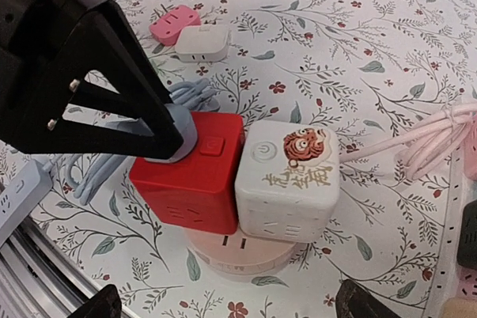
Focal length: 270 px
Is the white cube at (288, 178) the wrong answer to 'which is more to the right in this image, the white cube at (288, 178) or the glossy red square socket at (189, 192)?'
No.
Pushing the glossy red square socket in a straight line until it touches the white cube at (288, 178): which way does the glossy red square socket travel in the camera's view, right or left?
Right.
